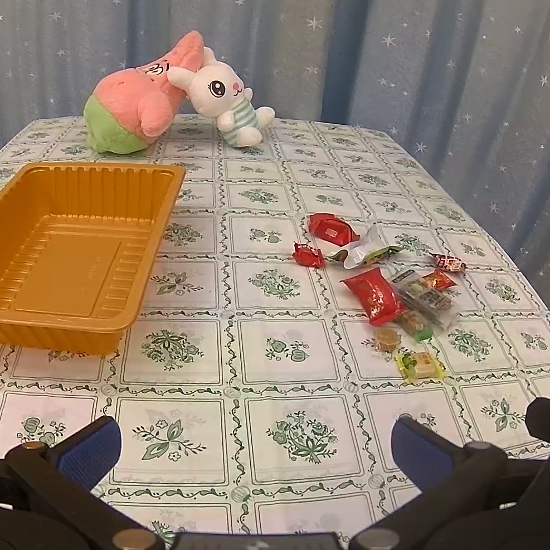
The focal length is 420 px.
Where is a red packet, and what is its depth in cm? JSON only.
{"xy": [373, 296], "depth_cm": 39.7}
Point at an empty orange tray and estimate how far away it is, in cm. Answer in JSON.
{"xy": [57, 257], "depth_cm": 42.0}
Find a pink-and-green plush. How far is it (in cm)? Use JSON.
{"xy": [135, 110], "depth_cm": 53.7}
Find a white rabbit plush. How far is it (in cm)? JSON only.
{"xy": [227, 98], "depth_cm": 59.4}
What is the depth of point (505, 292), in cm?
46.7
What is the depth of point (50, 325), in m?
0.271
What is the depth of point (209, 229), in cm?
48.5
